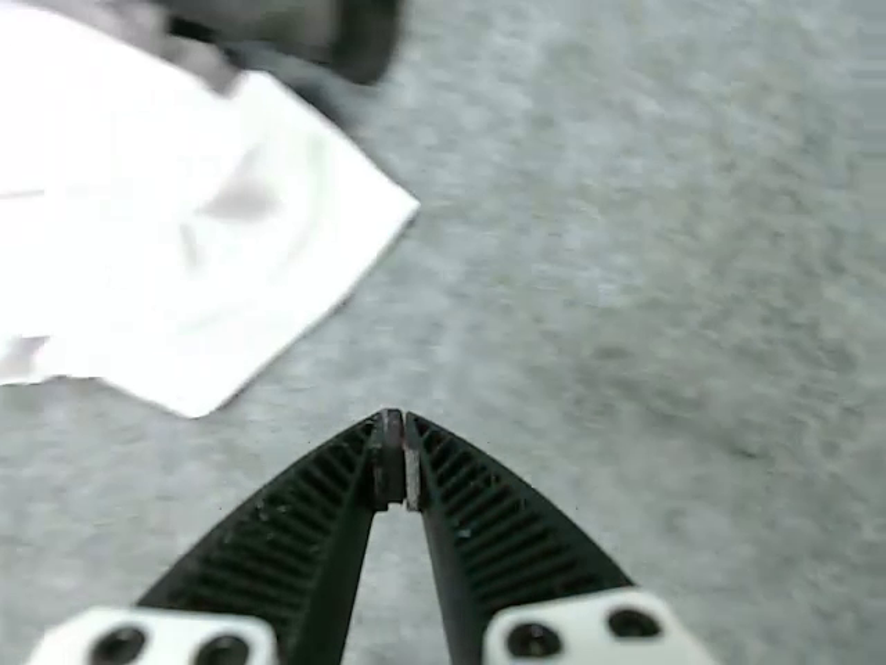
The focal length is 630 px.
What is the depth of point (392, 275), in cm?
20.0
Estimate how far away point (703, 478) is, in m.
0.195
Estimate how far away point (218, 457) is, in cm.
20.0
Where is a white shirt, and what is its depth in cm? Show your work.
Position in the image: (168, 250)
Edge pixels: (156, 403), (211, 89)
Apparent size = √((211 - 156)² + (403 - 89)²) = 319 px
Real size ≈ 10.1 cm
Distance from the camera = focal length · real size / apparent size = 630 · 10.1 / 319 = 19.9 cm
